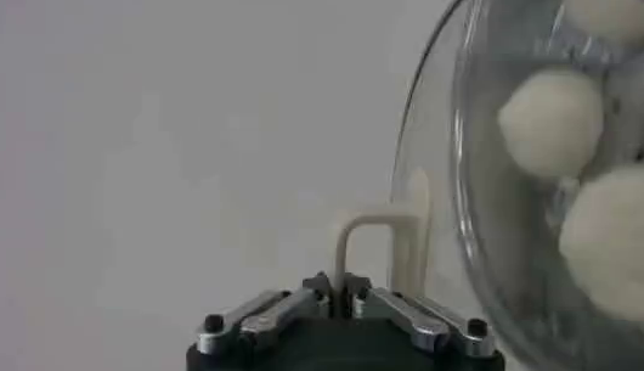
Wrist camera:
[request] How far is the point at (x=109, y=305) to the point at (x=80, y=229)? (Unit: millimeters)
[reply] Roughly 113 millimetres.
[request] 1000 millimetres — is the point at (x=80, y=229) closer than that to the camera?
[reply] Yes.
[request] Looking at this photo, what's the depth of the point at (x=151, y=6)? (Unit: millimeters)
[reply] Roughly 512 millimetres.
